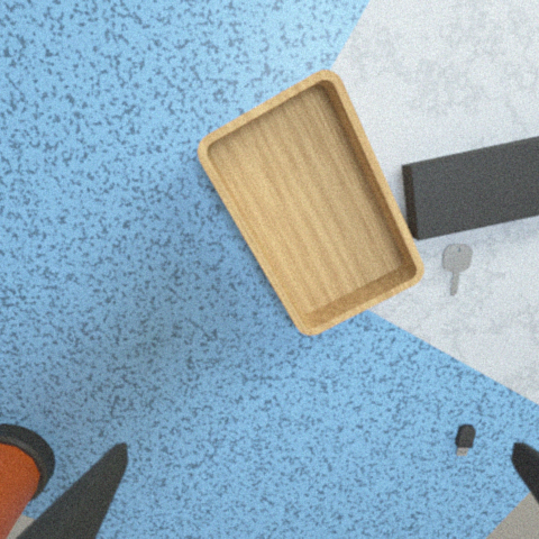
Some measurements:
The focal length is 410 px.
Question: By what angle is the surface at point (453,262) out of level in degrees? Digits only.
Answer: 0

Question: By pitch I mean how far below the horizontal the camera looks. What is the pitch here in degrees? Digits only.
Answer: 72

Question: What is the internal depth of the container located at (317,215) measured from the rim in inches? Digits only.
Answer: 1.3

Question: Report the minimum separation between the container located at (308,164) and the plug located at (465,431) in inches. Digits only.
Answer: 7.7

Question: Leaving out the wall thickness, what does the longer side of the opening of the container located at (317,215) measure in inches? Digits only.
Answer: 6.9

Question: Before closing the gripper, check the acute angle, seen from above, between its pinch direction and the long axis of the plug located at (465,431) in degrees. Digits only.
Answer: 85

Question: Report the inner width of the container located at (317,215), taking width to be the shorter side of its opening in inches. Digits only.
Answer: 4.3

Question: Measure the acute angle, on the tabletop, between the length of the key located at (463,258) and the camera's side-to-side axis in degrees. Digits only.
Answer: 89

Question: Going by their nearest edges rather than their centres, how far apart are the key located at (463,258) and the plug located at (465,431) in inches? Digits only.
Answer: 6.0

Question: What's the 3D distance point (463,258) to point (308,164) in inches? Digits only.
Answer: 6.8

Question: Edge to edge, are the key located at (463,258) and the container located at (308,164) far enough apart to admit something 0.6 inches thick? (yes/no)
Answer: Yes

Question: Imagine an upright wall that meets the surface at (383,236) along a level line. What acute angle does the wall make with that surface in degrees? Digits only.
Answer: 90

